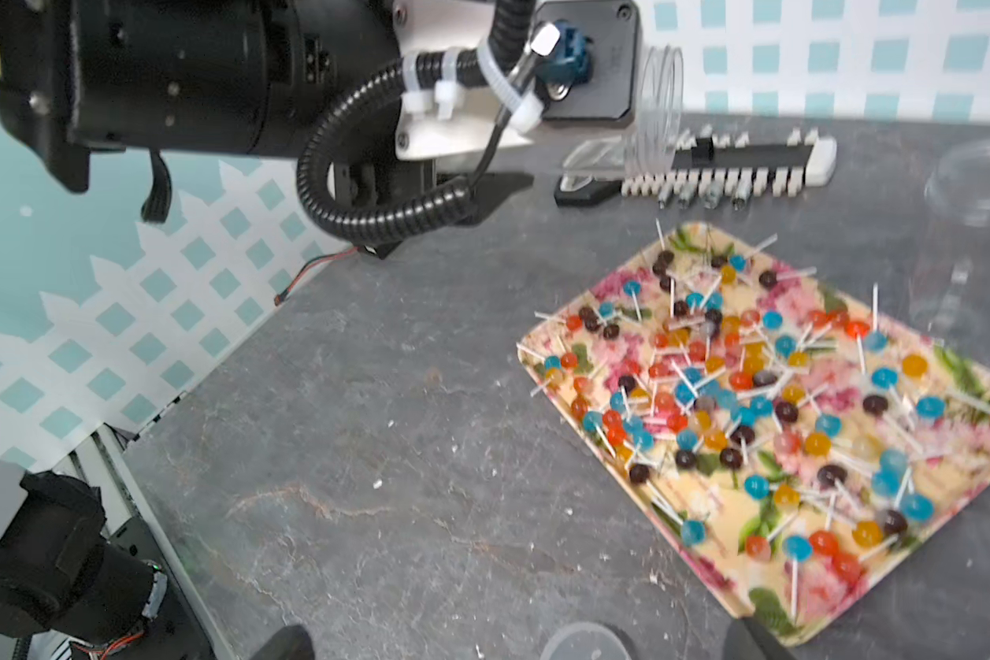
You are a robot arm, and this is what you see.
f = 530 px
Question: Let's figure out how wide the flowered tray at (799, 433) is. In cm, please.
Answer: Approx. 21.5 cm.

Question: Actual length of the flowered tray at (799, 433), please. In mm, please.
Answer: Approx. 305 mm.

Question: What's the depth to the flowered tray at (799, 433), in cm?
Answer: Approx. 34.8 cm.

